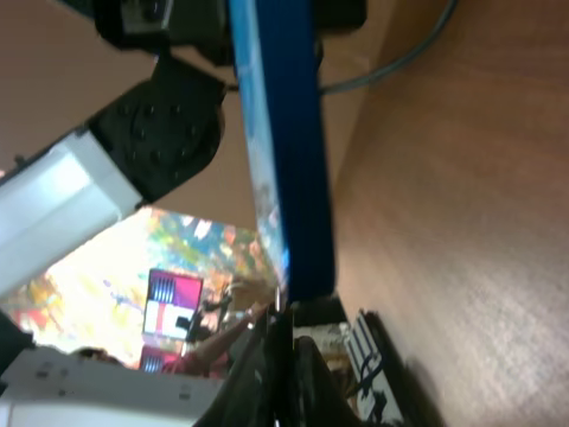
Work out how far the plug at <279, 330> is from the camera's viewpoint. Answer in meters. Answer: Around 0.087 m
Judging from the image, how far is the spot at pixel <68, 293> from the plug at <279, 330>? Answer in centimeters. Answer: Around 304.0 cm
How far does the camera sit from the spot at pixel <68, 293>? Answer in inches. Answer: Around 105.4 in
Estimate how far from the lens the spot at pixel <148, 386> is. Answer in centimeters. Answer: Around 30.0 cm
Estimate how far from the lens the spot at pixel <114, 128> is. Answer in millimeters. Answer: Around 212 mm
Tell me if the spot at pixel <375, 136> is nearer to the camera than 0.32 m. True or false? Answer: False
